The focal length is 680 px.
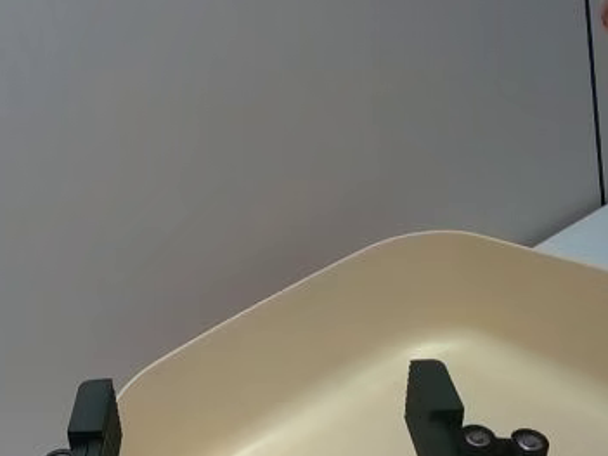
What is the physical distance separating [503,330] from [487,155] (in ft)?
0.503

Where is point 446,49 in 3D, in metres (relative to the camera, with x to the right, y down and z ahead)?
(0.094, -0.119, 0.475)

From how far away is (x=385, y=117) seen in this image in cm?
45.8

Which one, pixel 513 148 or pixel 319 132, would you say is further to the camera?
pixel 513 148

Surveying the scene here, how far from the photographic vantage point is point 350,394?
41.1 cm

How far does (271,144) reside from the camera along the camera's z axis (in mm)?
413

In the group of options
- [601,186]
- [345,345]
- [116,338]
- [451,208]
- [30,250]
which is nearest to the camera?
[30,250]

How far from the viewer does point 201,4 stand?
370 mm

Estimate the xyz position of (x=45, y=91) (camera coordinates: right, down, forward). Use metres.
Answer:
(-0.129, -0.068, 0.332)

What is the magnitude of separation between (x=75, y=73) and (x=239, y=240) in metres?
0.138

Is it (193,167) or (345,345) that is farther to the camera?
(345,345)

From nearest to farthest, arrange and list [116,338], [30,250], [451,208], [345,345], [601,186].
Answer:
[30,250] → [116,338] → [345,345] → [451,208] → [601,186]

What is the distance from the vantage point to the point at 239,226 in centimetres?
41.3

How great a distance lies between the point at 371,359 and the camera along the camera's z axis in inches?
17.02

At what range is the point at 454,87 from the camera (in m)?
0.487

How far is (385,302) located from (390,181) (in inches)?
3.37

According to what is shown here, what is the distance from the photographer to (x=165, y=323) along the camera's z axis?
399 mm

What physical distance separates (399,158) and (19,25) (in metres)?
0.257

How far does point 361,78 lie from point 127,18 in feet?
0.514

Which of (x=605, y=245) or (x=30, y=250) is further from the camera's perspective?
(x=605, y=245)

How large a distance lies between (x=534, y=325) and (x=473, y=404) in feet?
0.188

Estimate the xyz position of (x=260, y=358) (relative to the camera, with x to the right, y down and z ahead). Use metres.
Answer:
(-0.025, 0.076, 0.394)

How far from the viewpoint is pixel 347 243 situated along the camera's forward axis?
0.463 metres
